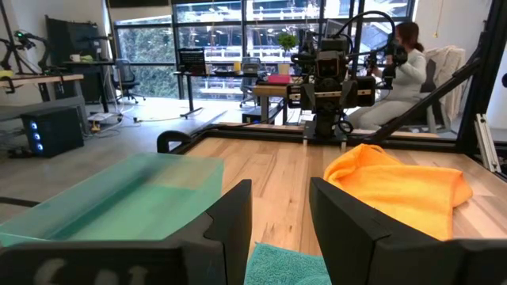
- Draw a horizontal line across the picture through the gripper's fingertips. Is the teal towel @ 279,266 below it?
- yes
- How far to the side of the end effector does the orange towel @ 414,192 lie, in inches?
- 10.5 inches right
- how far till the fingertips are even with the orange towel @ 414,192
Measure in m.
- 0.295 metres
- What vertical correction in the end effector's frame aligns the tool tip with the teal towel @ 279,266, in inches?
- 7.5 inches down
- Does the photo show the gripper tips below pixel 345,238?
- no
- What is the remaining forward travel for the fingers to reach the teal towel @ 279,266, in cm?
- 14.8 centimetres
